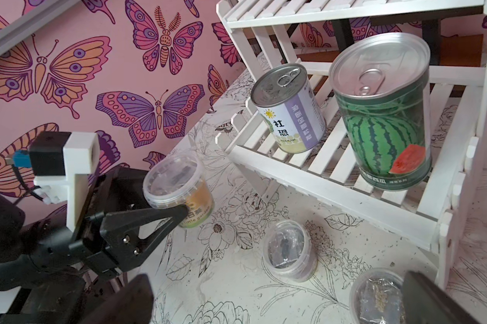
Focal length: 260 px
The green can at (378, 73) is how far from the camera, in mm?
approx. 202 mm

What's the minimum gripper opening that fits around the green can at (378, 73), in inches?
approx. 2.6 in

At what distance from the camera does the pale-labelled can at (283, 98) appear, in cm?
approx. 29.7 cm

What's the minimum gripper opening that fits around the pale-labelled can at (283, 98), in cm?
approx. 6.4 cm

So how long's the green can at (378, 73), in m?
approx. 0.134 m

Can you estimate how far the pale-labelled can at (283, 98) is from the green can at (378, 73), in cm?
approx. 11.9 cm

